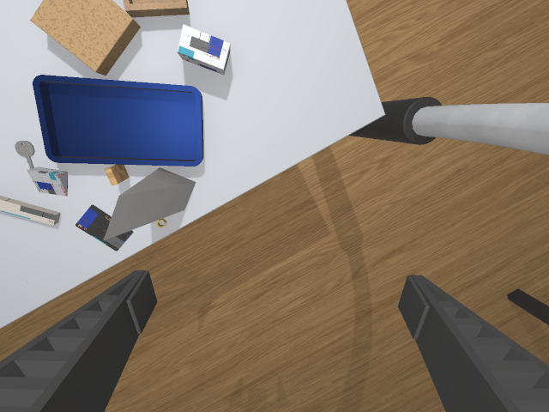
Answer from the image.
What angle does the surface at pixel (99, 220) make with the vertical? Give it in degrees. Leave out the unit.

90

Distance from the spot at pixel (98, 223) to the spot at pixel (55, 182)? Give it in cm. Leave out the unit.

9.6

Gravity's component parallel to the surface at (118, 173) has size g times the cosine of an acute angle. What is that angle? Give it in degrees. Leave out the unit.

0

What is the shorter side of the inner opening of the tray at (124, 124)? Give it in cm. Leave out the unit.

11.3

